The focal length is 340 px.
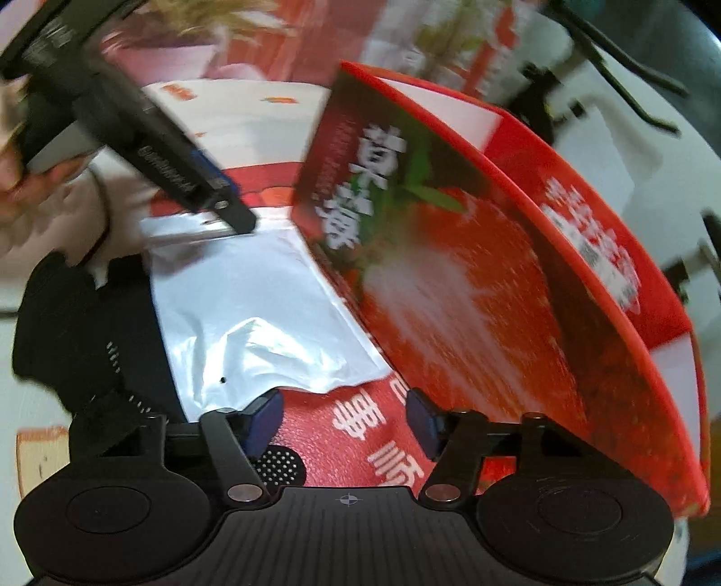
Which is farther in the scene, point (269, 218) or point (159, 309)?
point (269, 218)

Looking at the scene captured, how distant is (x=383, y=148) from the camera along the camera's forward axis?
153 mm

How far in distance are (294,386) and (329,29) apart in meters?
0.526

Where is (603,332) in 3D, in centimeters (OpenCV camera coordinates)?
(9.5, 0.7, 9.8)

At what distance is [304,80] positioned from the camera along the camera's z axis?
0.455m

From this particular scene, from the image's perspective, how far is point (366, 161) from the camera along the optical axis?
165mm

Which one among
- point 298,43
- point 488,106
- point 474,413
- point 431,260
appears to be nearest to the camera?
point 474,413

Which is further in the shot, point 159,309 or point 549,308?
point 159,309

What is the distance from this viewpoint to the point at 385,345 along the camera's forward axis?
203 mm

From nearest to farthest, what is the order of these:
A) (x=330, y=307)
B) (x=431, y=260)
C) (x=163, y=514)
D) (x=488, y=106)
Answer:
(x=163, y=514) → (x=431, y=260) → (x=330, y=307) → (x=488, y=106)

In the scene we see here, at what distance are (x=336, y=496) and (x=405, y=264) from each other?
128mm

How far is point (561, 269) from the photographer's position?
0.106 meters

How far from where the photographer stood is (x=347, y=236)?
198 millimetres

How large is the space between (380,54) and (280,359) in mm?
573

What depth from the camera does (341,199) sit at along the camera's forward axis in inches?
7.52

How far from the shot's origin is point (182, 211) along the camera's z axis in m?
0.217

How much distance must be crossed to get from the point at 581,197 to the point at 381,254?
230 millimetres

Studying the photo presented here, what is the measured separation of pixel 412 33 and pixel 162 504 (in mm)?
690

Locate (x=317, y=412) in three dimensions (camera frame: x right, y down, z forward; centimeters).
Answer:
(-1.5, 5.1, 17.2)

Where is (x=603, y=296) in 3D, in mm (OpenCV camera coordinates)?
(93, -6, 95)

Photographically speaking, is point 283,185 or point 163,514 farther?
point 283,185

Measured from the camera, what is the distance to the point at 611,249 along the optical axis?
0.784ft

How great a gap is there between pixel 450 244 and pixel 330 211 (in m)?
0.089
